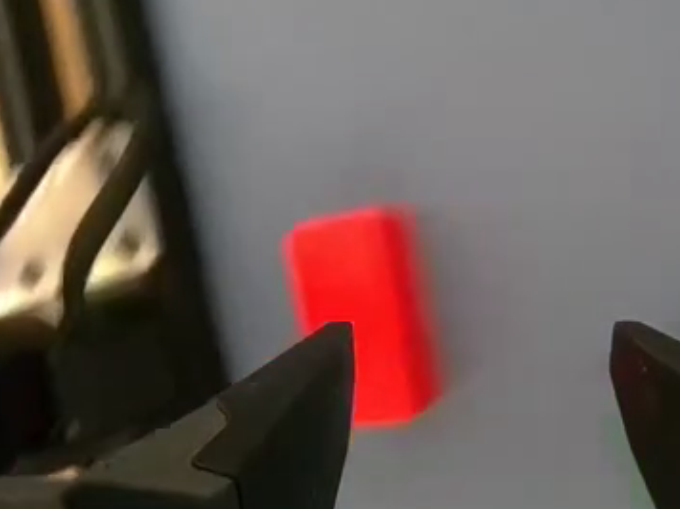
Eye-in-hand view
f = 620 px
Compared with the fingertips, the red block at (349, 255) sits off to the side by 31 mm left.
